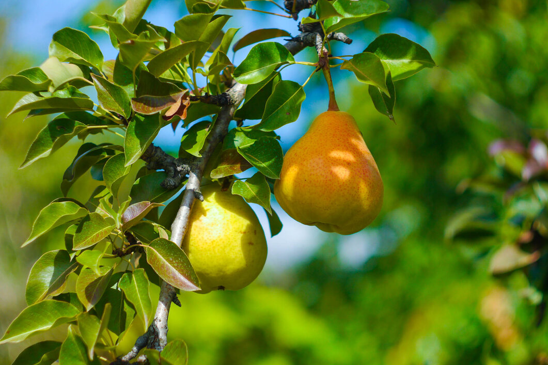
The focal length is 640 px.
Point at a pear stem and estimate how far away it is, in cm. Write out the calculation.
Position in the image: (327, 77)
Endpoints: (320, 43), (334, 110)
Span in the image = sqrt((334 - 320)^2 + (110 - 43)^2) = 68 px
Real span ≈ 4.7 cm
Depth = focal length * real span / span in the image = 640 * 4.7 / 68 = 44.2 cm
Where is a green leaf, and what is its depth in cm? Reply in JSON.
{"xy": [38, 320], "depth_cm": 38.0}
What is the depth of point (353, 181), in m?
0.43
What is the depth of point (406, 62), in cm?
42.2
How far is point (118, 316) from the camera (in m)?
0.43
